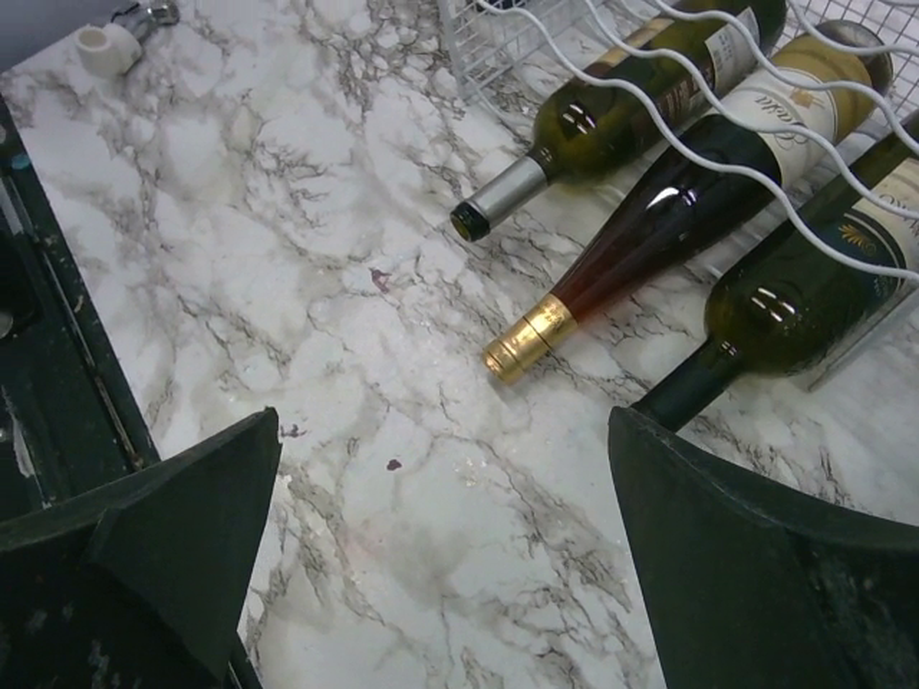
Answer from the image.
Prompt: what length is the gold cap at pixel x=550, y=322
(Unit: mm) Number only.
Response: 63

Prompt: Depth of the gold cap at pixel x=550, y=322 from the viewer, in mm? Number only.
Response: 362

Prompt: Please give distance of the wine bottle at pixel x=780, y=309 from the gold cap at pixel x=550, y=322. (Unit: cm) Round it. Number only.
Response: 13

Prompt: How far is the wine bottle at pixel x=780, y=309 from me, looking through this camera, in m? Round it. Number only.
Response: 0.31

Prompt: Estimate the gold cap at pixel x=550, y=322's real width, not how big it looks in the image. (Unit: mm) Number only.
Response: 26

